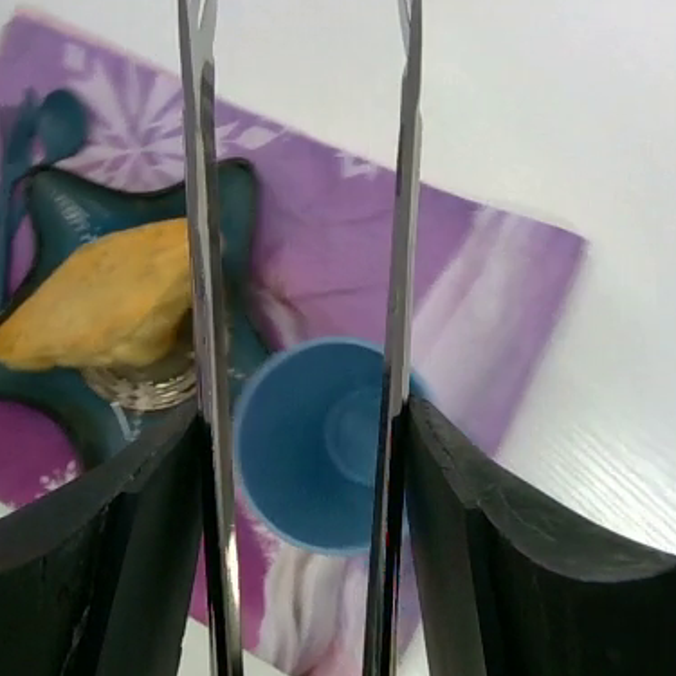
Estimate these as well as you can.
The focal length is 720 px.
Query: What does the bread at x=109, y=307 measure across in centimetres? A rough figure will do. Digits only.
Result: 7
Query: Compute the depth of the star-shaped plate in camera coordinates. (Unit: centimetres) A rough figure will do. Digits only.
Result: 43
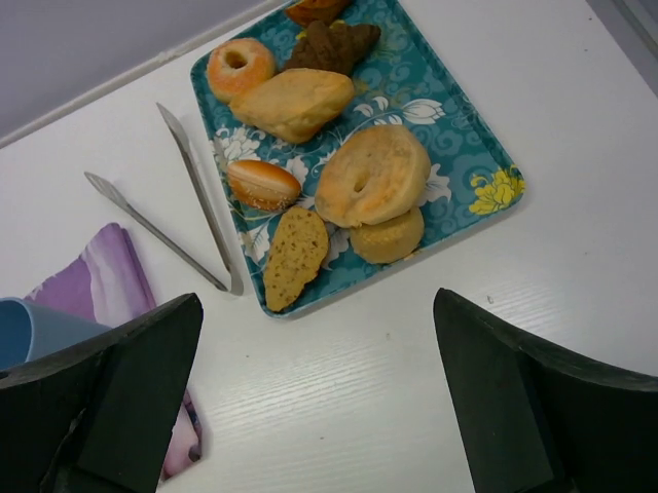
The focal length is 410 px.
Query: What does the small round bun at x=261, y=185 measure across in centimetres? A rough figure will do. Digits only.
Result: 4
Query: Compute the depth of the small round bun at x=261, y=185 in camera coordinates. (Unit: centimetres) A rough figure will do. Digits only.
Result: 38
